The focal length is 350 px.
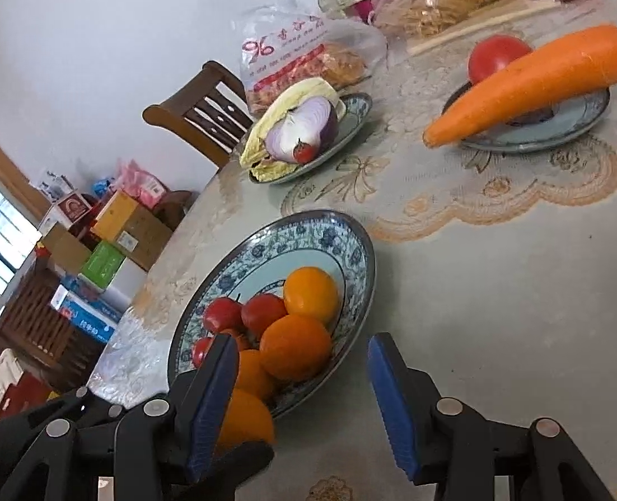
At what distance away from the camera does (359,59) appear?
0.491m

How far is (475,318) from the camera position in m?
0.150

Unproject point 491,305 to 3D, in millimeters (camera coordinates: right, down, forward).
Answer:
(89, 27, 149)

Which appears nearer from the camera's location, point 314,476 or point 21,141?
point 314,476

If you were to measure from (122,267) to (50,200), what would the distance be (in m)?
0.673

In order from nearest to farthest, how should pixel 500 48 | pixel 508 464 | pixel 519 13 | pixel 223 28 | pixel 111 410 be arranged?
pixel 508 464, pixel 111 410, pixel 500 48, pixel 519 13, pixel 223 28

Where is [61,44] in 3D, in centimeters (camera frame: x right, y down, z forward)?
(-123.9, -104.1, 115.8)

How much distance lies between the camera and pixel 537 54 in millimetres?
165

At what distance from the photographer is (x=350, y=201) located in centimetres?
28.4

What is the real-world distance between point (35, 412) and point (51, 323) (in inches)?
74.88

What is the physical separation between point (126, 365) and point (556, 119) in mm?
462

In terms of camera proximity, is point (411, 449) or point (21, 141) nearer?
point (411, 449)

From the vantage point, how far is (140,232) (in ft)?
5.464

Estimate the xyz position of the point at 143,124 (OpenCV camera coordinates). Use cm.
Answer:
(-81.2, -62.1, 147.3)

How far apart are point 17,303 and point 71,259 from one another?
0.461m

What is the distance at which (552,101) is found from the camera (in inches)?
6.73

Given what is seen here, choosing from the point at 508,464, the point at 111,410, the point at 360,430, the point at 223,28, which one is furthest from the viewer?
the point at 223,28

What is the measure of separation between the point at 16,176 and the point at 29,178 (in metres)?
0.102

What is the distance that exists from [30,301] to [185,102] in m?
1.508

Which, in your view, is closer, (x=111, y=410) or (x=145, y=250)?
(x=111, y=410)

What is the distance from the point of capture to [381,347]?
0.109 meters

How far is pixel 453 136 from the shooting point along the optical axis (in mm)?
210

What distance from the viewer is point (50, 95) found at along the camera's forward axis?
4.565 ft
